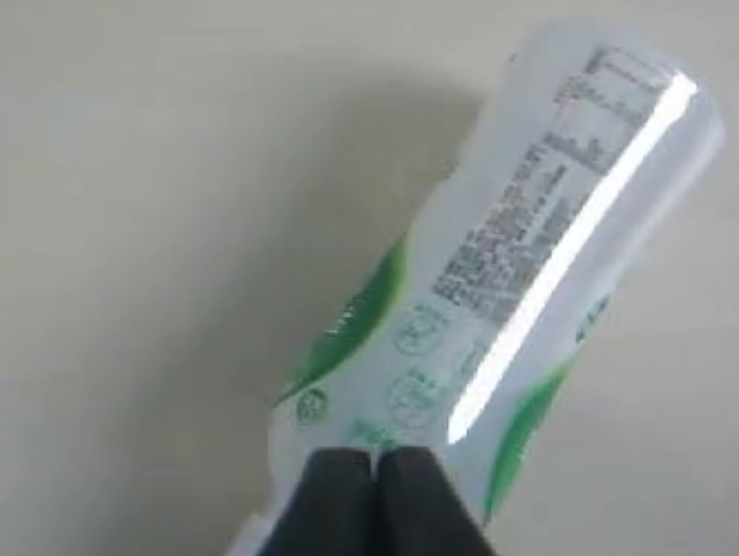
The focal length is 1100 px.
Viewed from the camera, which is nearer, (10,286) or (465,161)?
(465,161)

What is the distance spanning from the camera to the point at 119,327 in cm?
33.7

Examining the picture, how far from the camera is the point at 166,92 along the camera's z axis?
1.171ft

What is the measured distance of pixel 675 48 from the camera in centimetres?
34.7

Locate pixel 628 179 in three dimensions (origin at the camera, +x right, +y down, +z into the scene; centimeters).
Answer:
(6.5, -2.5, 27.8)

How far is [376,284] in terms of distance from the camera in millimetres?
282

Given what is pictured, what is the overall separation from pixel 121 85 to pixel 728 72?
19.5 cm

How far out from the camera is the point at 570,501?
0.313m

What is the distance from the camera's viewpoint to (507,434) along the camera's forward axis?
269mm

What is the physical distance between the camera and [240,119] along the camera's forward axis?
35.2 centimetres

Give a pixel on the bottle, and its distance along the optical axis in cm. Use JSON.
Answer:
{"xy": [530, 291], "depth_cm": 27.0}

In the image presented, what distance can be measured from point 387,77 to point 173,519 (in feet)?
0.495

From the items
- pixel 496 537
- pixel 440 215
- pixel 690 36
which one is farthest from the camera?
pixel 690 36

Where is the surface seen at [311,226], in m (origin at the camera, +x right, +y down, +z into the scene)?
(-0.018, -0.016, 0.341)

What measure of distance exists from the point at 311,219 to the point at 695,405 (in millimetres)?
126

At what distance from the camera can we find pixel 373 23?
357 mm

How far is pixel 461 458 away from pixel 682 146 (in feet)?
0.324

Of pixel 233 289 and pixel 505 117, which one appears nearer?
pixel 505 117
